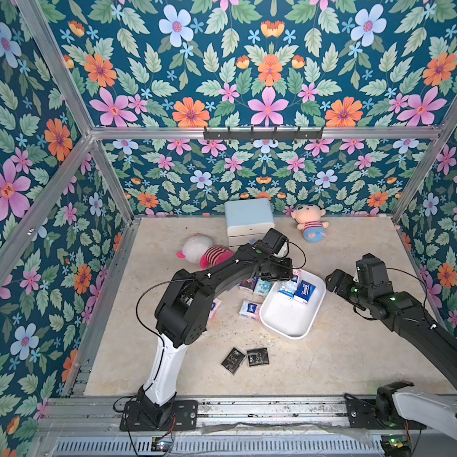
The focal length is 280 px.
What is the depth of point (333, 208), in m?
1.243
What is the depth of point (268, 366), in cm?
83.4
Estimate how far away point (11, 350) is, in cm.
67.4
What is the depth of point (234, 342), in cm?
88.4
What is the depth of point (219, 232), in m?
1.159
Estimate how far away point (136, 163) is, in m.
1.055
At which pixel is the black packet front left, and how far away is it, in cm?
(234, 357), 83.0 cm
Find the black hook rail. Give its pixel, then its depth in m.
(229, 135), 0.939 m
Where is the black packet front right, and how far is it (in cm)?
(256, 357), 83.3 cm
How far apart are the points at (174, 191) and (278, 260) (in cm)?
58.0
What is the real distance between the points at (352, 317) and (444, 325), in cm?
33.3
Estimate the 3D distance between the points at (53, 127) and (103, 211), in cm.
34.9
